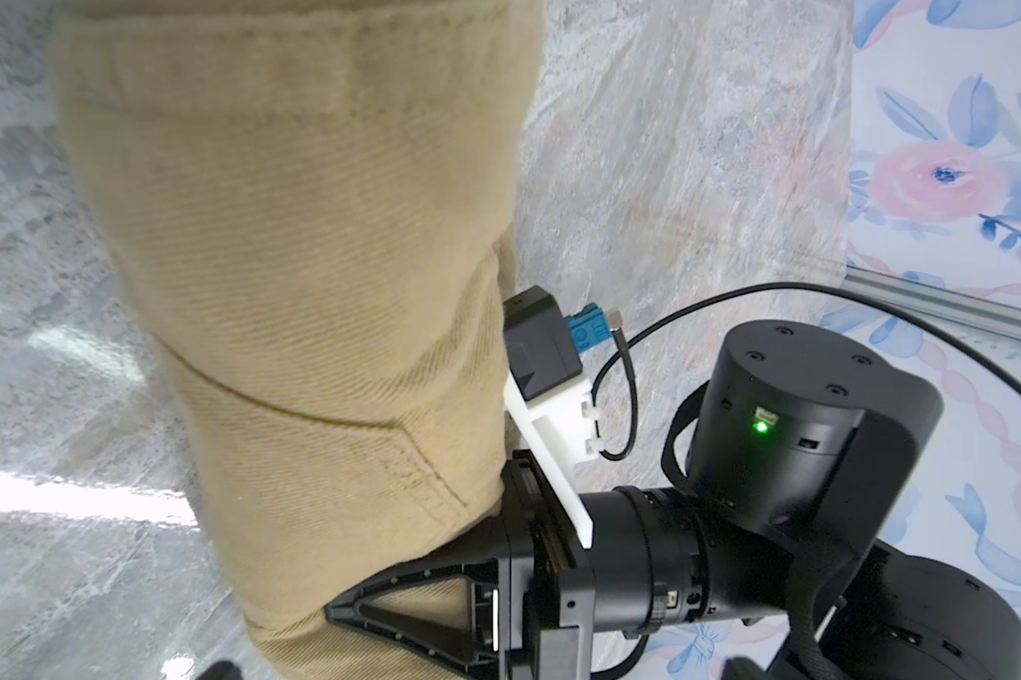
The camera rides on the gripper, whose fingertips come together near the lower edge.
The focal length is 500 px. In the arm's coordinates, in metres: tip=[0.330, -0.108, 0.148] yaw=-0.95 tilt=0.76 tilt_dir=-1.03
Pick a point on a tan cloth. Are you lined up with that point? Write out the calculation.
Tan cloth: pixel (291, 144)
Spot straight below the gripper: (312, 494)
Error right in the image ≈ -0.003 m
Error up in the image ≈ 0.083 m
Image right, in the arm's axes = (cos(yaw), sin(yaw)) = (cos(-0.95), sin(-0.95)) = (0.582, -0.813)
Image up, in the arm's axes = (-sin(yaw), cos(yaw)) = (0.813, 0.582)
Move = error right × image right + error up × image up = -0.003 × (0.582, -0.813) + 0.083 × (0.813, 0.582) = (0.066, 0.051) m
New position = tip + move = (0.330, -0.108) + (0.066, 0.051) = (0.396, -0.057) m
Distance to move = √(0.066² + 0.051²) = 0.083 m
Lined up (within 0.02 m)? 0.083 ≥ 0.02, so no
